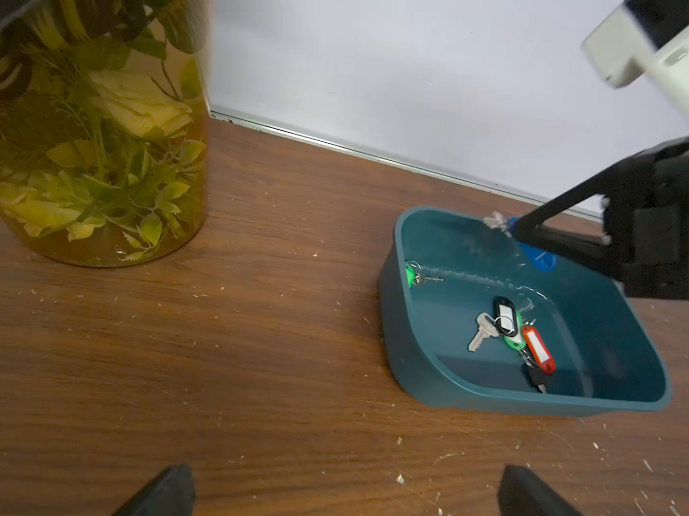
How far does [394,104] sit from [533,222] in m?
0.262

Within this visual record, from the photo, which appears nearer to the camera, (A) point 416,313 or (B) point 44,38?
(B) point 44,38

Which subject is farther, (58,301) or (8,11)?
(58,301)

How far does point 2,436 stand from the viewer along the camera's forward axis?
164 millimetres

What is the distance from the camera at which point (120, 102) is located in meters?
0.174

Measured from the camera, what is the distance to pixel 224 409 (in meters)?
0.207

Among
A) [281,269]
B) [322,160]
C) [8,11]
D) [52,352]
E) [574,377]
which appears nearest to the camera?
[8,11]

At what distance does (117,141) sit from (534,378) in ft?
1.222

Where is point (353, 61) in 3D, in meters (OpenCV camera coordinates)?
(0.009, -0.212, 0.397)

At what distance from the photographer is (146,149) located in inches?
7.81

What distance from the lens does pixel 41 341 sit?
19.8 cm

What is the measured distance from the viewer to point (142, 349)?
213 mm

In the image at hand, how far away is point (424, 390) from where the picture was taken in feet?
0.760

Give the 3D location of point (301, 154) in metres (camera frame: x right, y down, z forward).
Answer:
(-0.053, -0.116, 0.407)

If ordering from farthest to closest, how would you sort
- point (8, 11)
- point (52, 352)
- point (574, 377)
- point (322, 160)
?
point (322, 160) → point (574, 377) → point (52, 352) → point (8, 11)

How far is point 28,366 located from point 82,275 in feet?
0.218

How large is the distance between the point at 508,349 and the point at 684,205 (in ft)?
0.617

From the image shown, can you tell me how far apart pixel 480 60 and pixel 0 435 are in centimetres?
52.2

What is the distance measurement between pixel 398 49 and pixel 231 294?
321 mm

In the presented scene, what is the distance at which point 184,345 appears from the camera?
22.4 cm

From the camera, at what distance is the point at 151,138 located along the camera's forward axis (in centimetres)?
19.6

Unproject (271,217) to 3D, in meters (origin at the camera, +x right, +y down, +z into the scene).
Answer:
(-0.074, -0.036, 0.327)

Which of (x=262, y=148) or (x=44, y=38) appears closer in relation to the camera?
(x=44, y=38)
